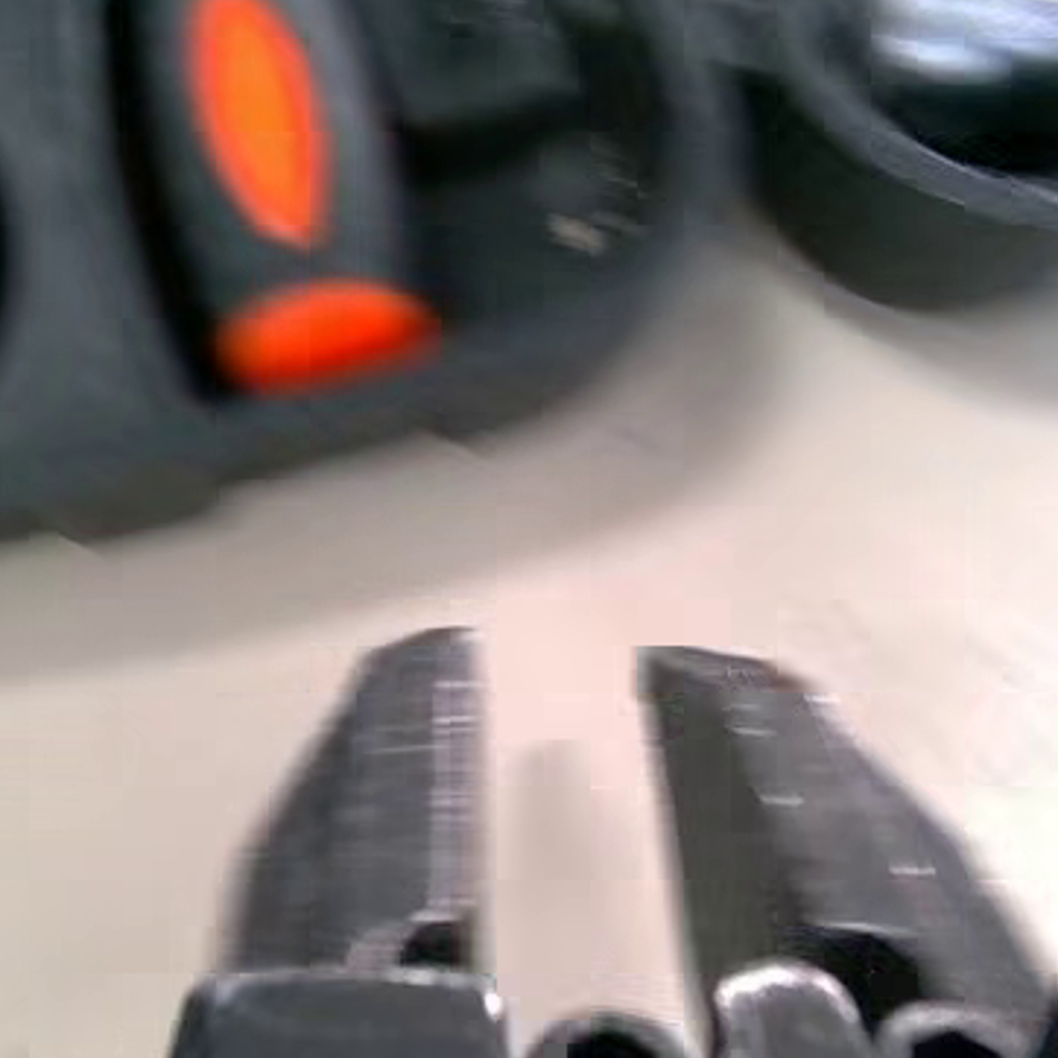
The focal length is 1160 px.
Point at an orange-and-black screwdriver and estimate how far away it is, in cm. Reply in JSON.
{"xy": [267, 132], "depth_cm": 14.1}
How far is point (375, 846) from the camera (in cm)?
7.2
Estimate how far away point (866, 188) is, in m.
0.142
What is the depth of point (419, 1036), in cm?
5.7
